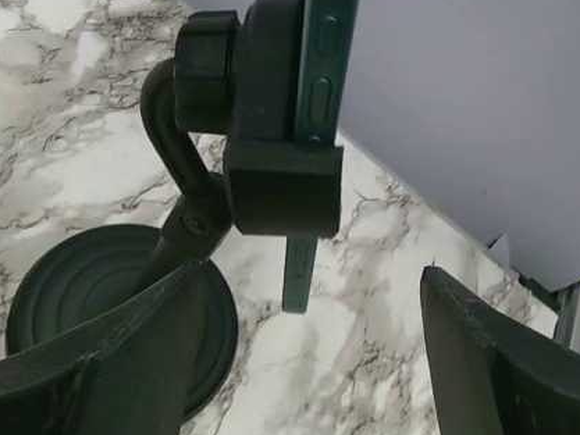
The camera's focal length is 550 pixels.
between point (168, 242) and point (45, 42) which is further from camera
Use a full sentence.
From the camera's viewpoint, the farther of point (168, 242) and point (45, 42) is point (45, 42).
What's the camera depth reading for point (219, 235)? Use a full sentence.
The distance from the camera to point (219, 235) is 7 inches.
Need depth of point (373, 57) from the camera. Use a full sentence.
From where the picture was taken, point (373, 57) is about 16 inches away.
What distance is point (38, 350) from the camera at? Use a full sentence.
Point (38, 350) appears at a camera distance of 4 inches.
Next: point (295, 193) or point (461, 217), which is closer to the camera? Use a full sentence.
Weighing point (295, 193) against point (461, 217) for camera distance, the nearer is point (295, 193).
